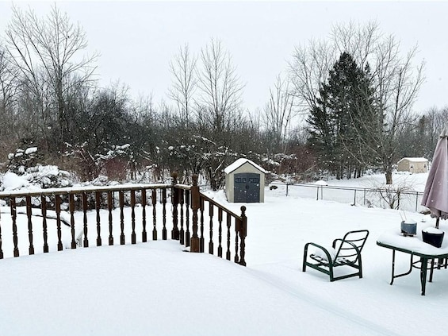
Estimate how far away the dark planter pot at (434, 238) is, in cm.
407.0
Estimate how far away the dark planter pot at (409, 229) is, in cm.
443.8
